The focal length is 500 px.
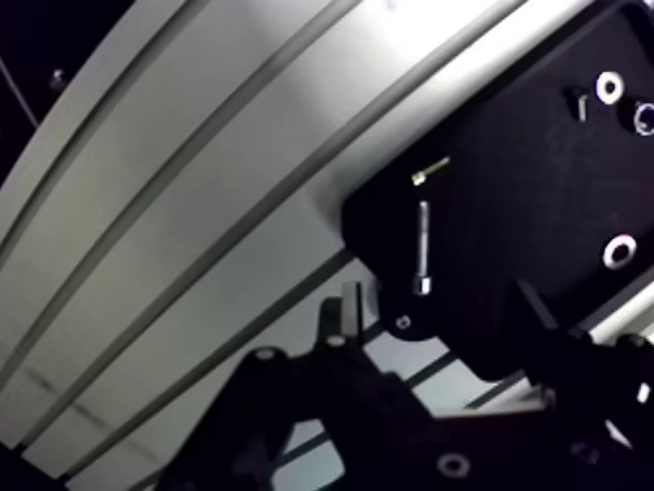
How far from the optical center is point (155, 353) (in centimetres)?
30.9

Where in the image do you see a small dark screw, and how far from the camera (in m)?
(580, 103), 0.222 m

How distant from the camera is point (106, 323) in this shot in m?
0.298

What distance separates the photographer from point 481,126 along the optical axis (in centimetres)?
23.7

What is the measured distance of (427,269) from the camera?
0.859ft

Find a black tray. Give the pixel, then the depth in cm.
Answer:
(517, 196), 25.3 cm

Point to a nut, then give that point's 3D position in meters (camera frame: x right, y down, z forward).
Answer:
(648,119), at (0.171, -0.068, 0.222)

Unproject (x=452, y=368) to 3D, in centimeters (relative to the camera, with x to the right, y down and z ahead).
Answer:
(8.1, 8.0, 31.2)

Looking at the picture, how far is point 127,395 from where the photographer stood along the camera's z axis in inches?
12.86

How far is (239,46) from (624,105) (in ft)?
0.661

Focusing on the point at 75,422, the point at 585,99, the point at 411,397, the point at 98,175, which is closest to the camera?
the point at 411,397

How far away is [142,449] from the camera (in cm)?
35.6

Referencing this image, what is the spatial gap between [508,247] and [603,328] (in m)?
0.107

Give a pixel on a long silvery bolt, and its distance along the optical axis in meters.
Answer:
[422, 246], 0.256 meters

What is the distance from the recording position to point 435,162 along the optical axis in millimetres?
240

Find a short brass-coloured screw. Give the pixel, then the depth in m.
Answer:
[428,170], 0.241 m

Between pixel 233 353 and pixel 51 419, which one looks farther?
pixel 51 419

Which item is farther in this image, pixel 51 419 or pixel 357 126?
pixel 51 419

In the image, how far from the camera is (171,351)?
0.308m

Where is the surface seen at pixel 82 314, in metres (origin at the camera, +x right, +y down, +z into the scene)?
(-0.158, 0.044, 0.295)

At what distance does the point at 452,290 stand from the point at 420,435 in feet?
0.648

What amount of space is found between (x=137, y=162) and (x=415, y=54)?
6.01 inches
